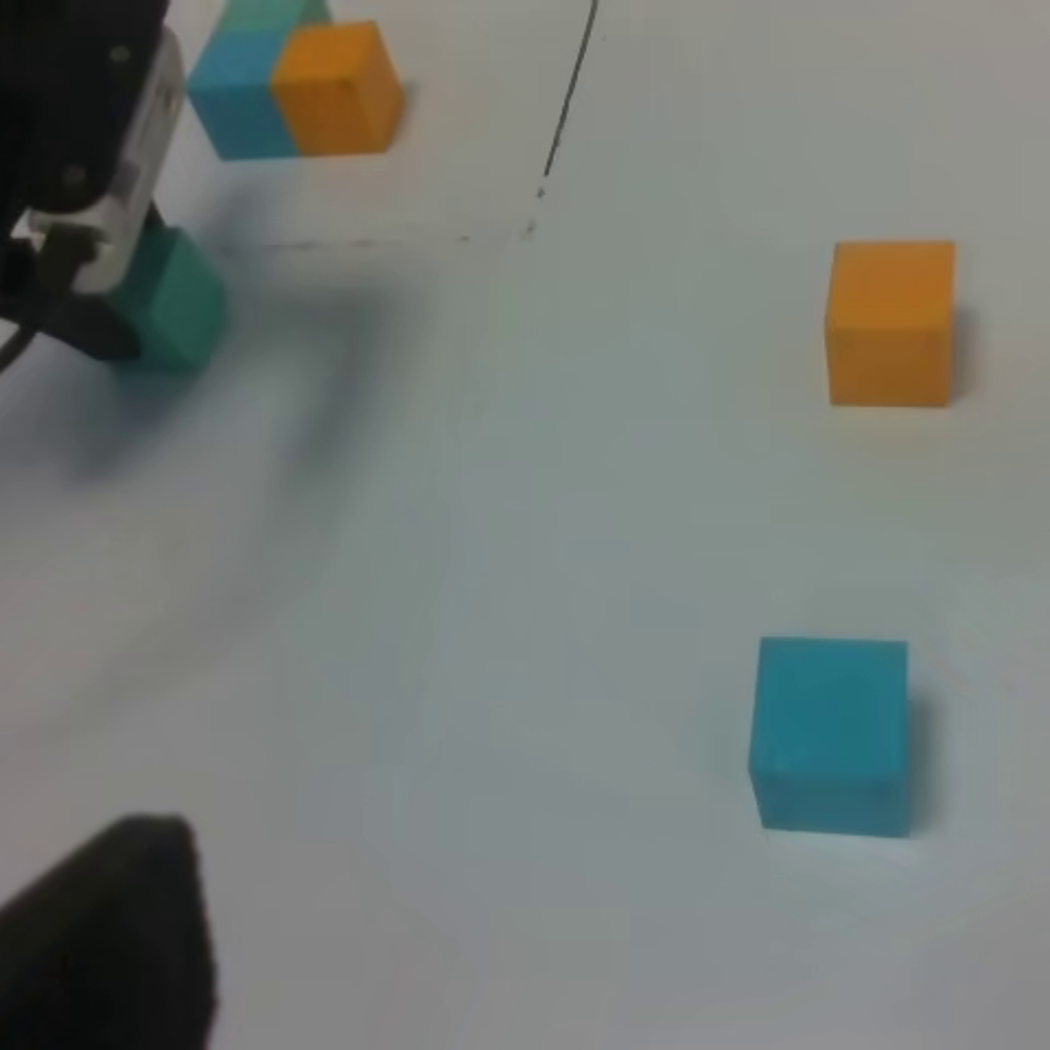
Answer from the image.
Q1. Seen from the camera, which is farther off, the blue cube located at (827, 733) or the orange cube located at (891, 322)?
A1. orange cube

